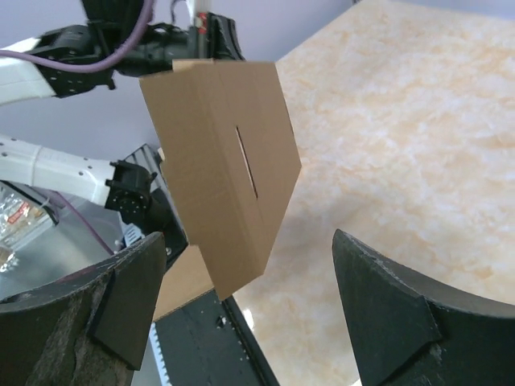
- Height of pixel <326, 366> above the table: 0 mm
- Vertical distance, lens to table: 424 mm
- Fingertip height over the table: 306 mm
